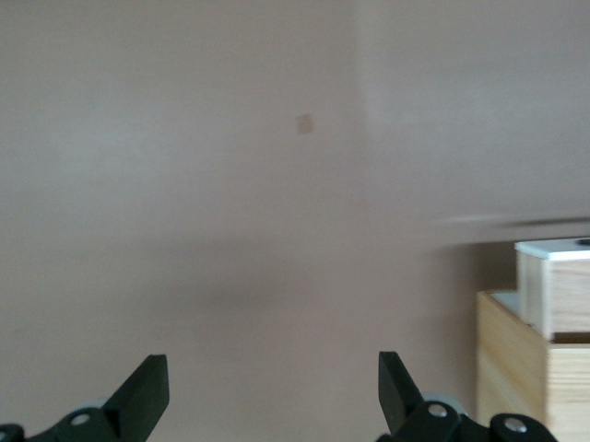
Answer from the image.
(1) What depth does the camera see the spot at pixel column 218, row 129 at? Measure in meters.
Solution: It's 0.591 meters away.
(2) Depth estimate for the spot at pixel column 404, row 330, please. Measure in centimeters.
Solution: About 60.9 centimeters.
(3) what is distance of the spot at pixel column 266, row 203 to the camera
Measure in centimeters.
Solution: Close to 60.1 centimeters.
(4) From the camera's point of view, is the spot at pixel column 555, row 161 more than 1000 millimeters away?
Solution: No.
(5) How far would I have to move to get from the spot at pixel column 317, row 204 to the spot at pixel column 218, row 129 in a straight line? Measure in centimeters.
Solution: I'd say 20.7 centimeters.
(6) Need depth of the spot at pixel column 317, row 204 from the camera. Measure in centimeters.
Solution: It's roughly 59.3 centimeters from the lens.
